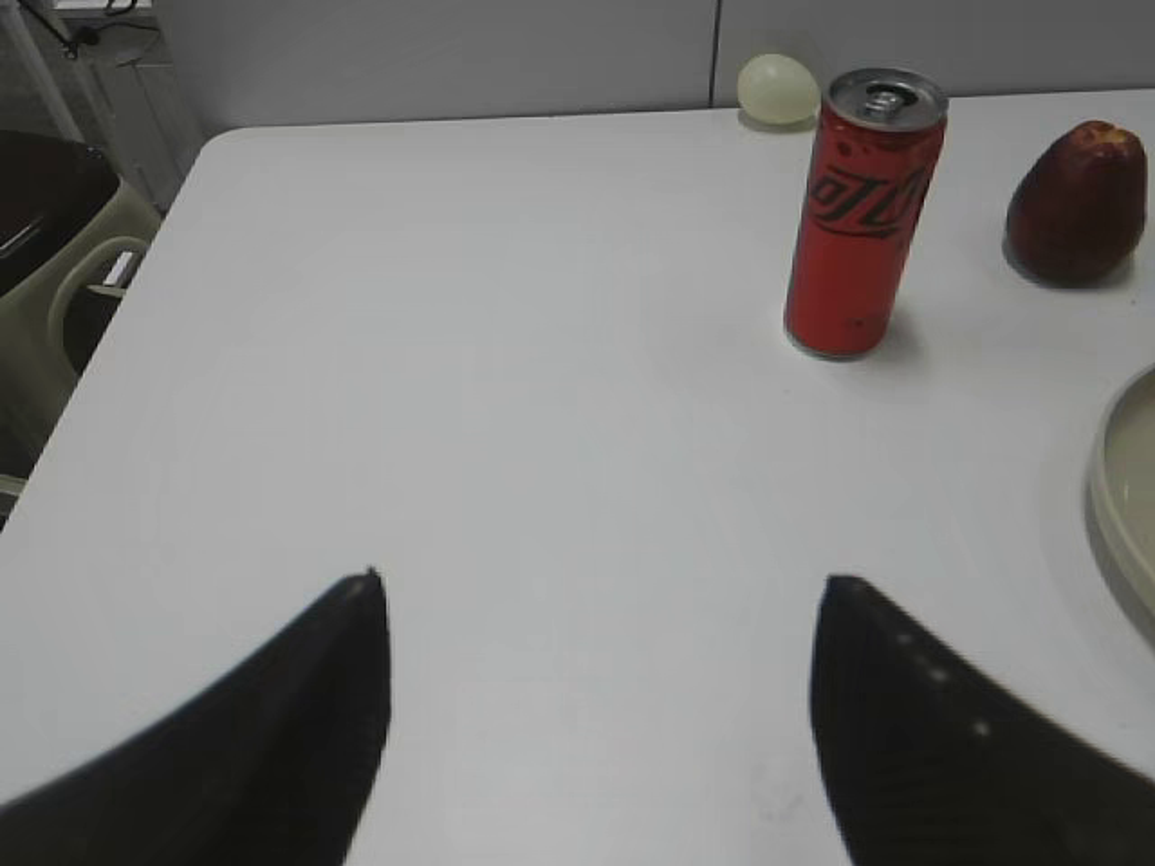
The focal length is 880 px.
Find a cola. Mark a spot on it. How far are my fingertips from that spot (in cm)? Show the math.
Where the fingertips would meet: at (598, 647), depth: about 12.0 cm
Cola: at (865, 213), depth: about 39.4 cm
Forward = object depth - fingertip depth = 39.4 - 12.0 = 27.4 cm
Right of the fingertips: about 12.3 cm
Down from the fingertips: about -11.9 cm
Straight-line distance = sqrt(forward^2 + right^2 + down^2) = sqrt(27.4^2 + 12.3^2 + (-11.9)^2) = 32.3 cm
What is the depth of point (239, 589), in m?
0.38
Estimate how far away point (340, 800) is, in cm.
10.1
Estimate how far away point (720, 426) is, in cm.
43.4
